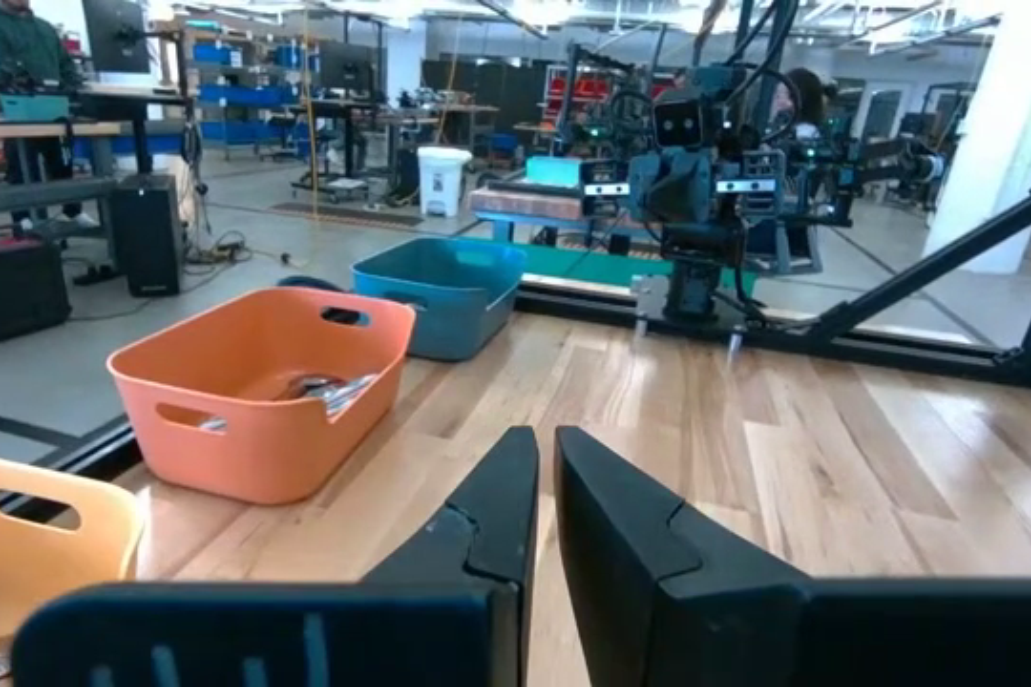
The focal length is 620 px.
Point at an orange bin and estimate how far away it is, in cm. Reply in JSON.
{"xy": [251, 447], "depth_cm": 35.4}
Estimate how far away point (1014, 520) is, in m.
0.43
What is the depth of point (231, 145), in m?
5.25
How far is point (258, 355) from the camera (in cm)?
52.5
